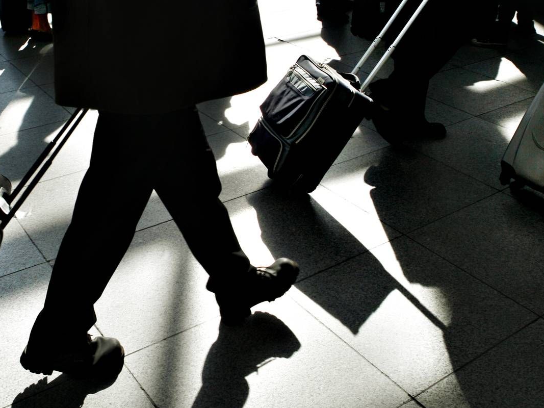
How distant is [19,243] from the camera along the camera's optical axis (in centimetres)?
276

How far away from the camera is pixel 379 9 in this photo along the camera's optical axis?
201 inches

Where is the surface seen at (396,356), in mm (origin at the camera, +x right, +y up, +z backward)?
(385, -471, -2254)

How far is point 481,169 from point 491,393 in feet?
5.23

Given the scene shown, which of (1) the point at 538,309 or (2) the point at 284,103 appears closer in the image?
(1) the point at 538,309

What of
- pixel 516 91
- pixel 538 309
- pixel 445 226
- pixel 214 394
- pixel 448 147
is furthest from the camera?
pixel 516 91

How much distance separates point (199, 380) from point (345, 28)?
4.27 meters

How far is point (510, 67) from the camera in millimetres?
5014

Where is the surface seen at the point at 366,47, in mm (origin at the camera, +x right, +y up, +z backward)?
(715, 1189, -5409)

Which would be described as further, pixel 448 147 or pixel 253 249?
pixel 448 147

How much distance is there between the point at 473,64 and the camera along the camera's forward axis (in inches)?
199

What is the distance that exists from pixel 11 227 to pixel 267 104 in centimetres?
121

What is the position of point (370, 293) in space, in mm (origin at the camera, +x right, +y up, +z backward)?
(348, -315, -2550)

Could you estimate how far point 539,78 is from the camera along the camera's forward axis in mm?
4815

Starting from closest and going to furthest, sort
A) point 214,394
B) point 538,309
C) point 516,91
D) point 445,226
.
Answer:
point 214,394 < point 538,309 < point 445,226 < point 516,91

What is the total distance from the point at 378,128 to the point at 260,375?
6.26 feet

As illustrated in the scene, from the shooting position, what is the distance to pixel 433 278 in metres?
2.65

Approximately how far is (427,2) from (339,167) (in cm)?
92

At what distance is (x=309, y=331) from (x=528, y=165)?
1.39 metres

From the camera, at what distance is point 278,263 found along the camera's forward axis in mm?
2377

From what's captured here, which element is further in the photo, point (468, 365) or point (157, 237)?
point (157, 237)

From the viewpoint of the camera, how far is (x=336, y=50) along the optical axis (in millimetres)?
5290

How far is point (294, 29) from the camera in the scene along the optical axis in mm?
5774
